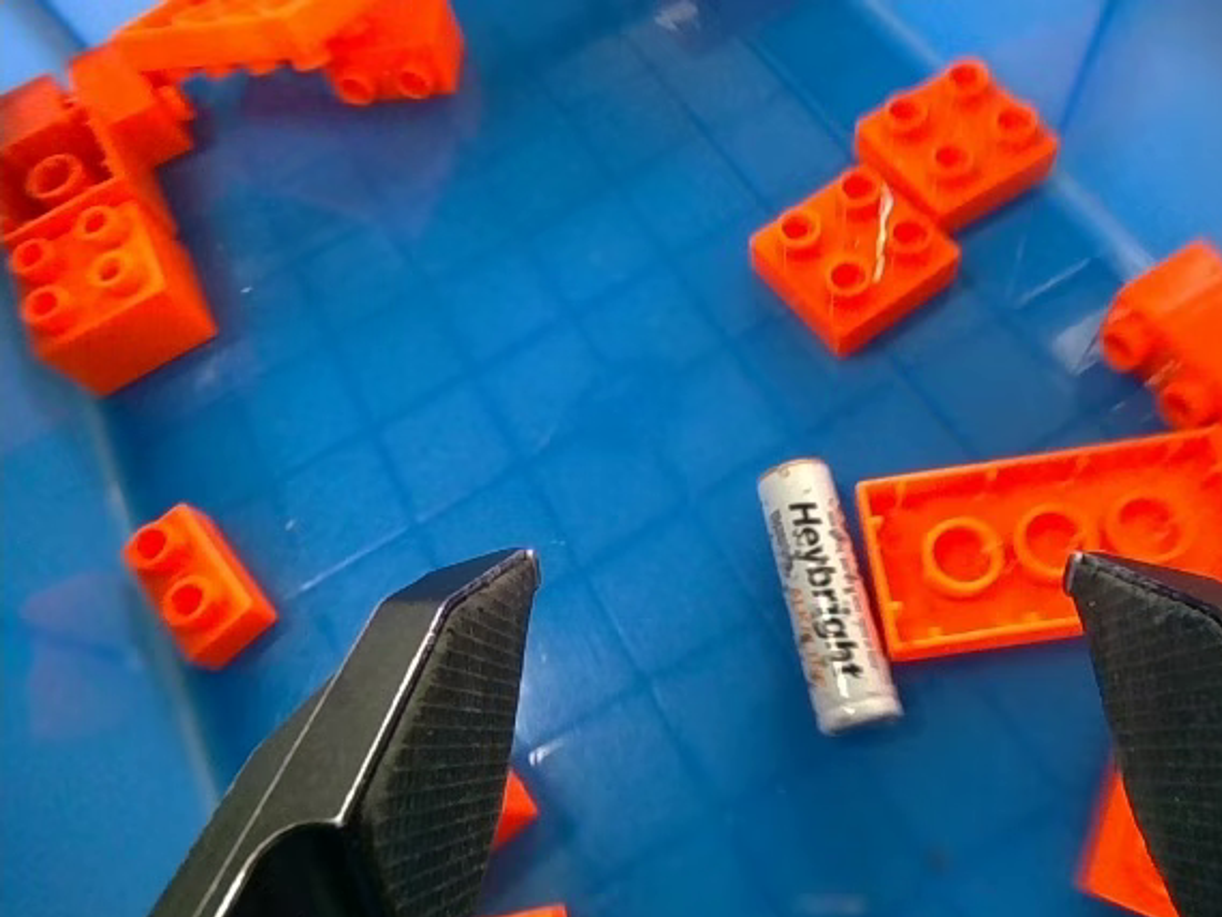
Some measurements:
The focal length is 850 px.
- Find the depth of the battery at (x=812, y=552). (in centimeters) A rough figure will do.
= 14
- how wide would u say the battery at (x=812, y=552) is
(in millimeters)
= 12
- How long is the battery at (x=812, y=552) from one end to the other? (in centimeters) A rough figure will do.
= 4
